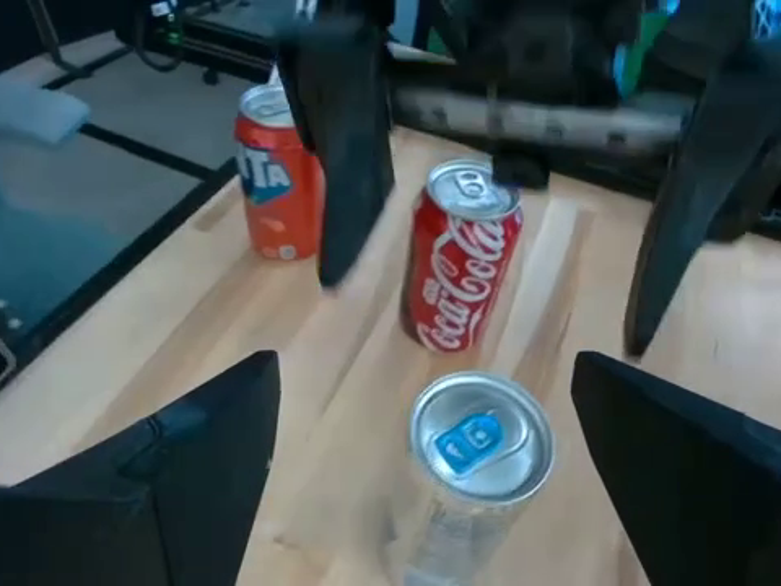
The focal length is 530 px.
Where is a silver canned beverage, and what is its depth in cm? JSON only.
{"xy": [482, 450], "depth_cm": 18.5}
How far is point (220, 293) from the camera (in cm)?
39.4
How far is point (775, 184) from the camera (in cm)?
15.1
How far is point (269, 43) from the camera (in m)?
0.637
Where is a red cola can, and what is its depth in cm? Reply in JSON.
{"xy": [467, 220], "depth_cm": 28.9}
